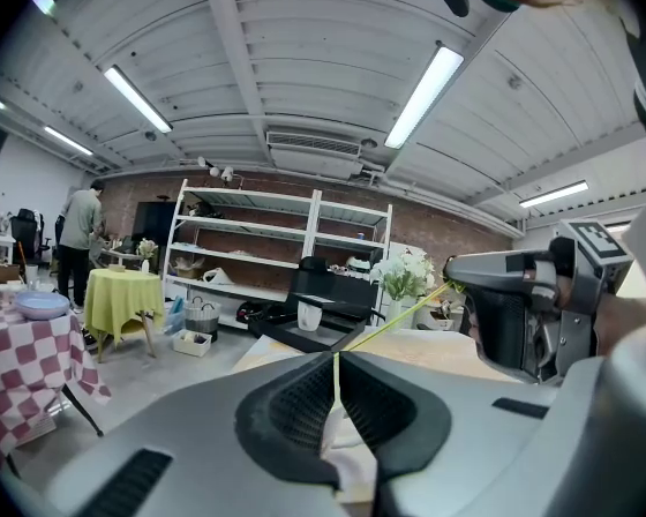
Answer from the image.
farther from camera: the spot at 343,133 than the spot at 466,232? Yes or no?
no
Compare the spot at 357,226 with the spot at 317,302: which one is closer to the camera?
The spot at 317,302, I think.
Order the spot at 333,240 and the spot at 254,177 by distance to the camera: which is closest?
That's the spot at 333,240.
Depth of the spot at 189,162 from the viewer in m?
Depth: 2.64 meters.
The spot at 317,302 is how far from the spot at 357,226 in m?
About 2.43 meters apart.
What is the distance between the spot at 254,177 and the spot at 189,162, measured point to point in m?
That's roughly 1.41 meters.
